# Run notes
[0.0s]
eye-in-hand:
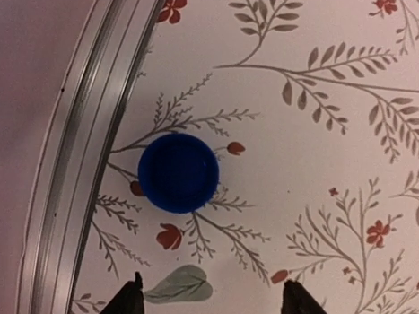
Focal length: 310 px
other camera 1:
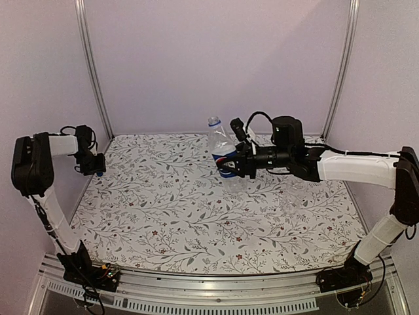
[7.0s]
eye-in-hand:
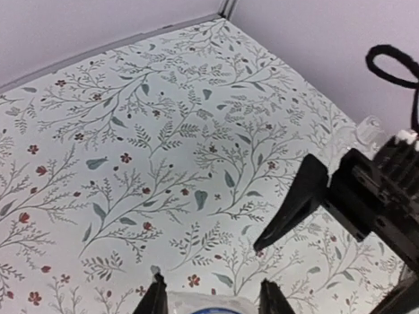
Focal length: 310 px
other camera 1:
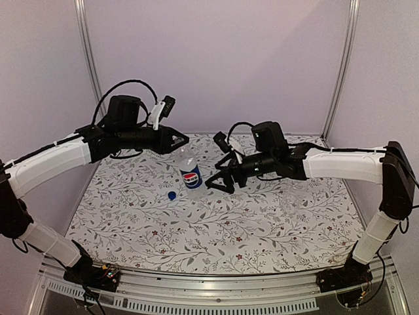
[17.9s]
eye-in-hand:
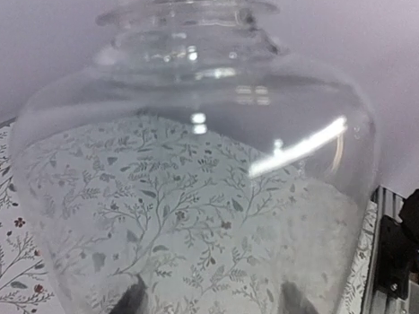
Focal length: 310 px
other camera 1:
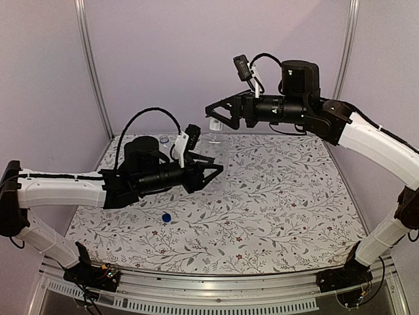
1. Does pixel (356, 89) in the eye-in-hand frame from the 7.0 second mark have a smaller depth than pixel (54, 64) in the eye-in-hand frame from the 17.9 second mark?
no
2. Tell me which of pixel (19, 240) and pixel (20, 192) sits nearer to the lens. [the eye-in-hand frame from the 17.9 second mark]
pixel (19, 240)
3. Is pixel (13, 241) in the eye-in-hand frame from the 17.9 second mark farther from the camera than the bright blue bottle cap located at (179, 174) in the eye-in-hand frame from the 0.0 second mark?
yes
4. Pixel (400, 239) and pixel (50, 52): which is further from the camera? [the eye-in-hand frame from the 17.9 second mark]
pixel (50, 52)
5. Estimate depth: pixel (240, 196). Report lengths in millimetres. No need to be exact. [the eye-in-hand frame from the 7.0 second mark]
464 mm
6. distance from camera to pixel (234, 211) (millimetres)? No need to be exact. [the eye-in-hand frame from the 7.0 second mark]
446 mm
